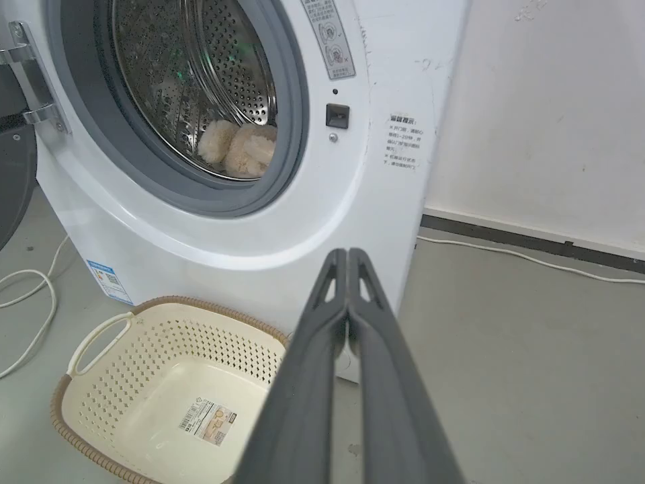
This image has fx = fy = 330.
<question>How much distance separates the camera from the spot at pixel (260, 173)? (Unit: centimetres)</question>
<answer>53.9 centimeters</answer>
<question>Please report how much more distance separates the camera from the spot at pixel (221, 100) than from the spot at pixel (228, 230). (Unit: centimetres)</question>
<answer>8.2 centimeters</answer>
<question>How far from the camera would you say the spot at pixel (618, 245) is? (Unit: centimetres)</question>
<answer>77.2 centimeters</answer>
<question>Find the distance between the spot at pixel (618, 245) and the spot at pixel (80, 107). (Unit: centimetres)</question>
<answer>113.1 centimeters</answer>
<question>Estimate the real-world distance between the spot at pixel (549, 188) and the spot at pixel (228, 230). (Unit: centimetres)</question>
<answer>74.9 centimeters</answer>
